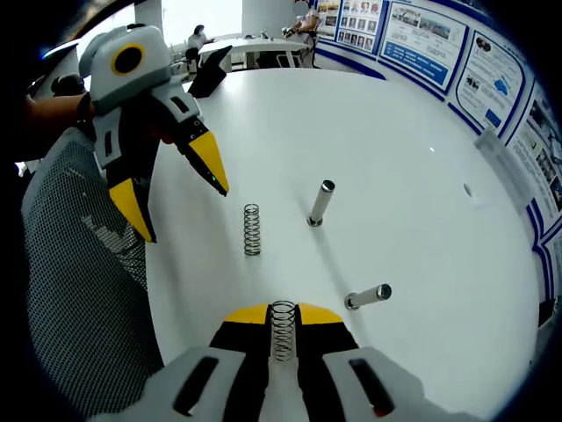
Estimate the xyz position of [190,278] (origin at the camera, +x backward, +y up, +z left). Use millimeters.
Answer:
(-156, -60, 91)

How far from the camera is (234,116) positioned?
0.309 meters

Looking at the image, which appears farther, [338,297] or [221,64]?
[221,64]

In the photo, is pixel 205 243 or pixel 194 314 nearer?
pixel 194 314

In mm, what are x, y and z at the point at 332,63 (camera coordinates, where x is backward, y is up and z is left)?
(-2625, 2999, -940)

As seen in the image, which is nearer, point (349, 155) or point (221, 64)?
point (349, 155)

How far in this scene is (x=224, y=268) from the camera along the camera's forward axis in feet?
0.540

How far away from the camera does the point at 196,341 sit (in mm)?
125

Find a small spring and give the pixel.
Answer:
(283,329)

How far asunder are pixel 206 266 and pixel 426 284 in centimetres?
24.7

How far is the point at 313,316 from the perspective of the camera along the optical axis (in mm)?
85

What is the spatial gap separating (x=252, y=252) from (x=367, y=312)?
12.7cm

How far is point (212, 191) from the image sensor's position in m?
0.212

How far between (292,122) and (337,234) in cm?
22.2

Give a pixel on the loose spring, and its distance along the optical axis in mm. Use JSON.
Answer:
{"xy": [252, 230], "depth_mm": 186}

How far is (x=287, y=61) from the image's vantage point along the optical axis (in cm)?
159.1

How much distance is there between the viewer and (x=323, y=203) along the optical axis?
6.41 inches

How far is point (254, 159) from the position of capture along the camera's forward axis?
0.800ft

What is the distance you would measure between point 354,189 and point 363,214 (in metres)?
0.039
